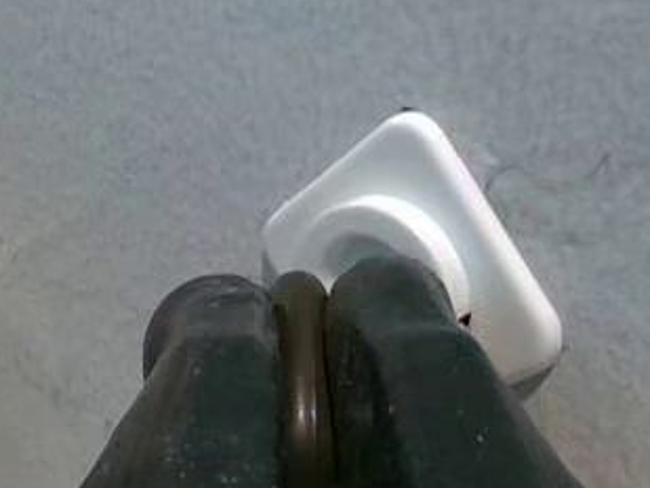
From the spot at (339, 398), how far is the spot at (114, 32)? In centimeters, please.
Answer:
It comes to 9.7 cm.
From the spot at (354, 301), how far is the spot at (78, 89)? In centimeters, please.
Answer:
It comes to 9.8 cm.
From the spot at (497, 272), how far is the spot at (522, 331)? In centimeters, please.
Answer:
It comes to 0.8 cm.
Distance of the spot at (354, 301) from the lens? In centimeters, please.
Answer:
9.6 cm from the camera.
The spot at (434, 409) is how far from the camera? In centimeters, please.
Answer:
Roughly 6.8 cm.
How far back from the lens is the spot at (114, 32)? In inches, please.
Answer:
About 6.1 in.
